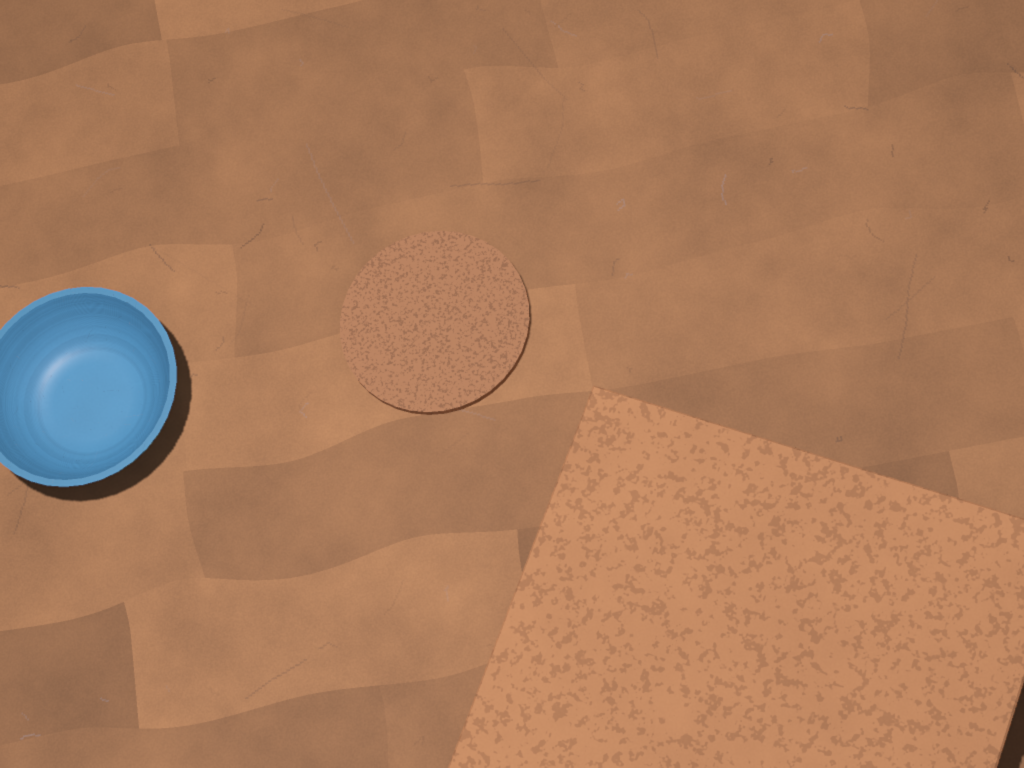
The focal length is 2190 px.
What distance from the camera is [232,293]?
994 mm

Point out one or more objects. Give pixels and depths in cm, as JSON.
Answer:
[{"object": "bowl", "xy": [82, 385], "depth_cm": 98.6}]

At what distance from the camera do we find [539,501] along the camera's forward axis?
93.8cm

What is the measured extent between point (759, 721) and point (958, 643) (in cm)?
8.3

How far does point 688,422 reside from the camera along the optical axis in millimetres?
905

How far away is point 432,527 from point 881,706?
208 mm

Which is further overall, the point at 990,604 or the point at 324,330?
the point at 324,330

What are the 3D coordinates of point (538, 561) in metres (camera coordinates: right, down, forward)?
(0.011, 0.073, 0.896)

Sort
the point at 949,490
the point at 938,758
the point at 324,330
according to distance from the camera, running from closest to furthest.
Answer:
1. the point at 938,758
2. the point at 949,490
3. the point at 324,330

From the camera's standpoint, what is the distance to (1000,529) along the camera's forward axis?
34.21 inches

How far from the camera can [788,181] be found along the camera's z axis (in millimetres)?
967

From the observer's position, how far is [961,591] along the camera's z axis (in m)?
0.864

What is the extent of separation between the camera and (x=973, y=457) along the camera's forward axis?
35.94 inches

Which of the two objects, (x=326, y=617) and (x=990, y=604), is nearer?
(x=990, y=604)

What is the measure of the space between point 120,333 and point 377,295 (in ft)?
0.386

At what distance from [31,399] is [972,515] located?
41.8 centimetres

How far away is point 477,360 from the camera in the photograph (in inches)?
37.75

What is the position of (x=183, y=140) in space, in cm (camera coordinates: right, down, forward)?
(-15.3, -11.4, 102.3)
